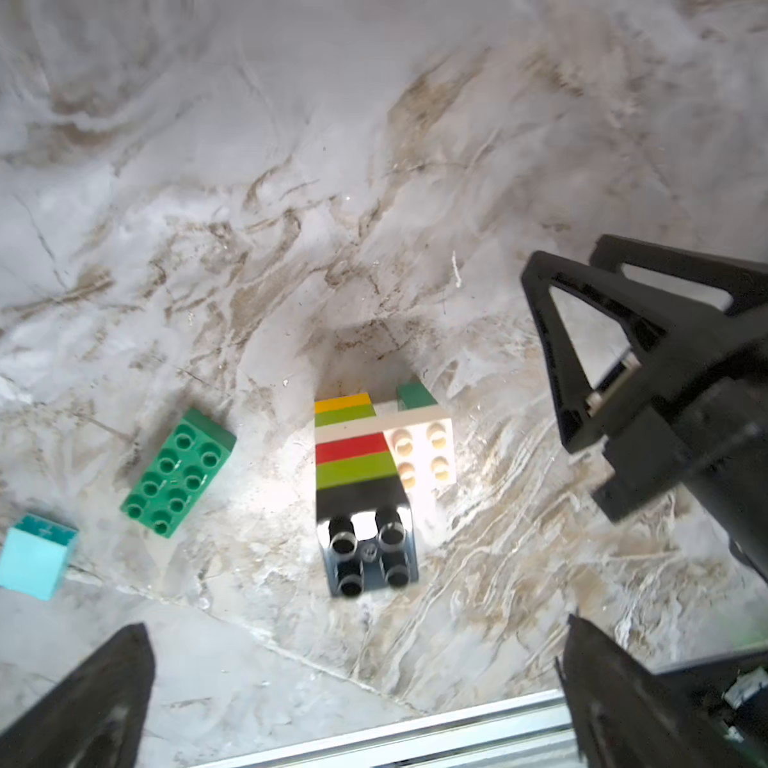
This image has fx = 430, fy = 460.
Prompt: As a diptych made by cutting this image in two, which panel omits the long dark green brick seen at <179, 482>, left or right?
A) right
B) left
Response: A

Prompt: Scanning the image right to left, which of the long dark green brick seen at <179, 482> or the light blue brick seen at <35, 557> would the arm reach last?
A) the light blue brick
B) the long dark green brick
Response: A

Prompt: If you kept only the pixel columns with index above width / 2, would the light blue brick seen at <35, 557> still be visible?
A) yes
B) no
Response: B

